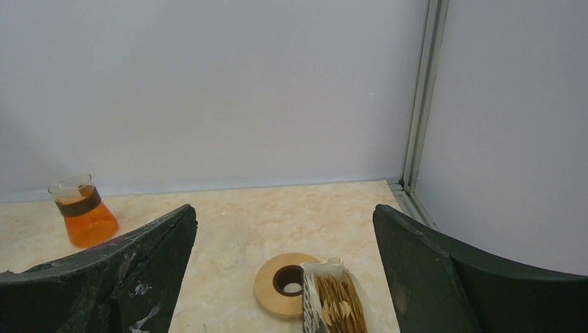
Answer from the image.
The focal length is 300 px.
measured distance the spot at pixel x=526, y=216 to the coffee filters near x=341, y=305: 11 in
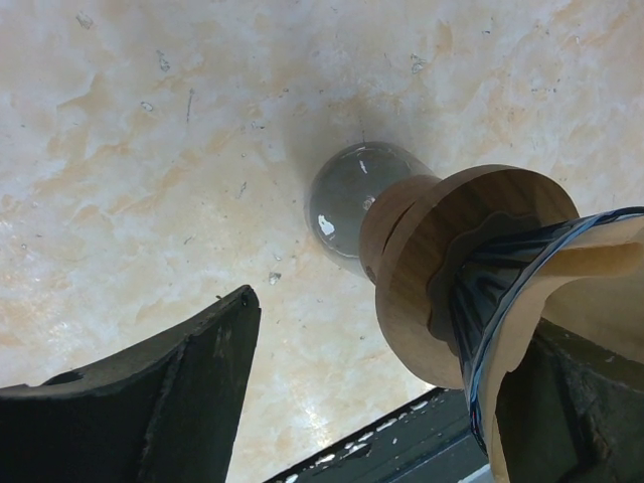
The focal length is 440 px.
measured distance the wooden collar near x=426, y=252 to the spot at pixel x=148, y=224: 7 in
